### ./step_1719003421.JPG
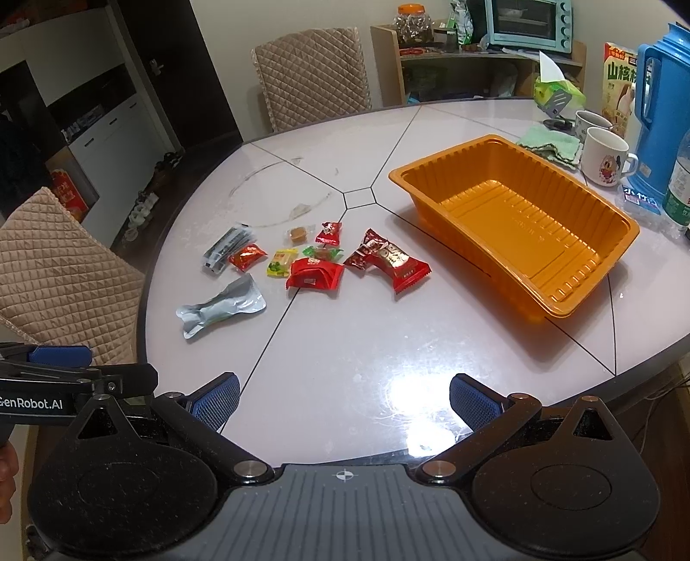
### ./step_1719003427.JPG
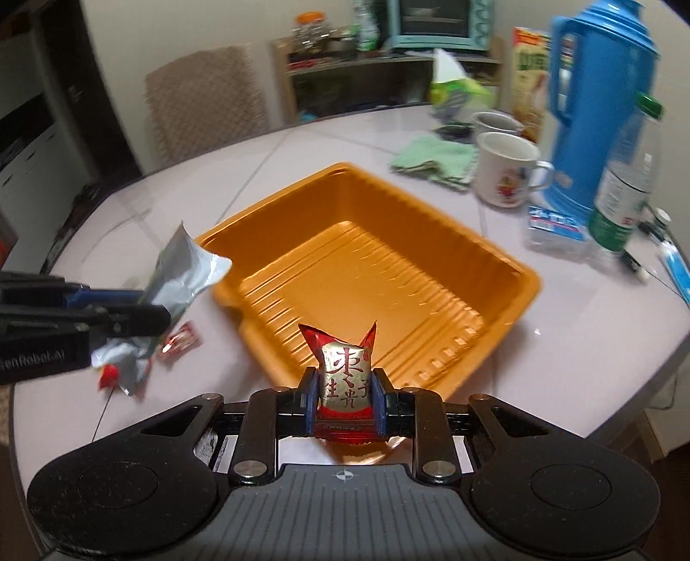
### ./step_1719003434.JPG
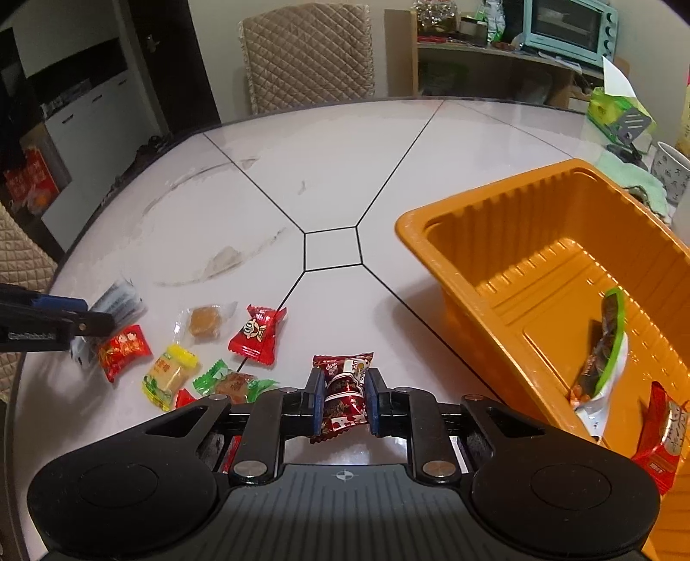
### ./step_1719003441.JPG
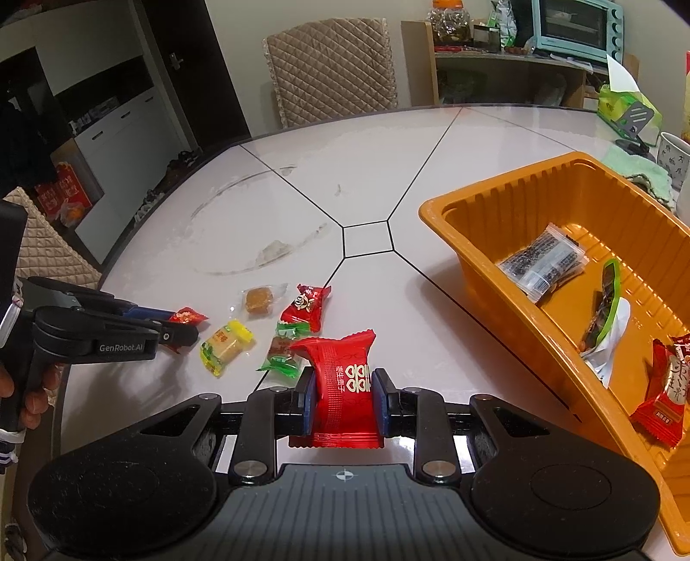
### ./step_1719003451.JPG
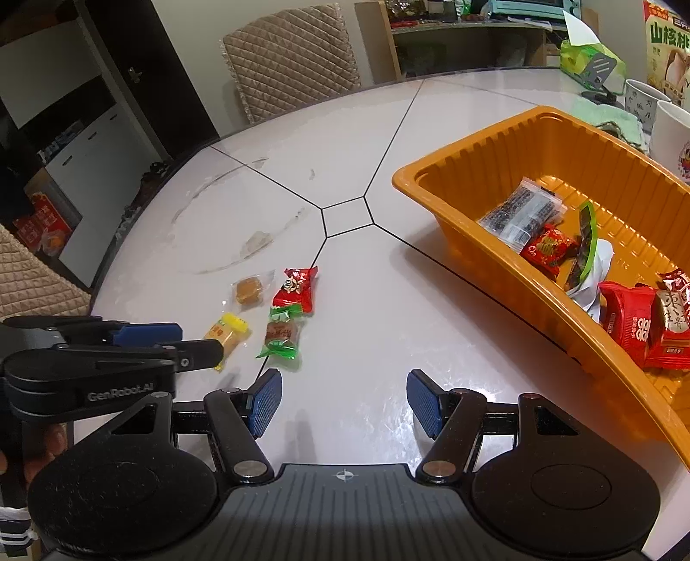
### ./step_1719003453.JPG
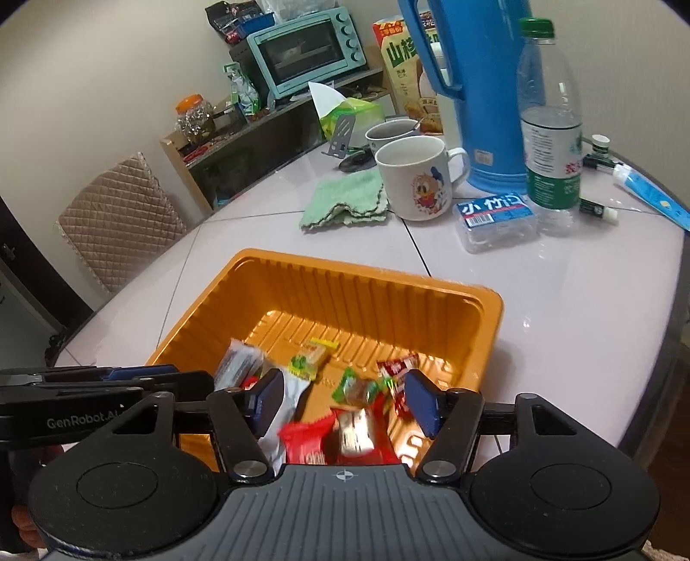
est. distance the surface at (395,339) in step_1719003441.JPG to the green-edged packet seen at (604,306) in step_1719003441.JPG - 16 cm.
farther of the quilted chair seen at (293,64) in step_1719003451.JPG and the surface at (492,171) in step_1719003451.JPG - The quilted chair seen at (293,64) in step_1719003451.JPG.
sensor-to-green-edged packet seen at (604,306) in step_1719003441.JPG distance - 17 cm.
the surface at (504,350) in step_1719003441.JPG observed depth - 20 cm.
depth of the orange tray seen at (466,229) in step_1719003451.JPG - 17 cm.
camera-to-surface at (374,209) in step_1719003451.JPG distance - 30 cm.
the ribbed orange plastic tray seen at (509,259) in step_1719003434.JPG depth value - 22 cm.
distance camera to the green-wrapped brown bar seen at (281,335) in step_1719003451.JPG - 22 cm.
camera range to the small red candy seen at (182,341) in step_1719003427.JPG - 30 cm.
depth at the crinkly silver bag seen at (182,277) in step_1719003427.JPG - 18 cm.
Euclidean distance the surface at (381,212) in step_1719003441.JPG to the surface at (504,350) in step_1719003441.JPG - 19 cm.
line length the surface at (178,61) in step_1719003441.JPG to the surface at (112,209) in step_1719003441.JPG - 156 cm.
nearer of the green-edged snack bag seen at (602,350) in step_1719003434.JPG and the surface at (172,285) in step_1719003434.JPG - The green-edged snack bag seen at (602,350) in step_1719003434.JPG.
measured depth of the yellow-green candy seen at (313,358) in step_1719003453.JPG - 28 cm.
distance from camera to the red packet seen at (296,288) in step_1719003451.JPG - 24 cm.
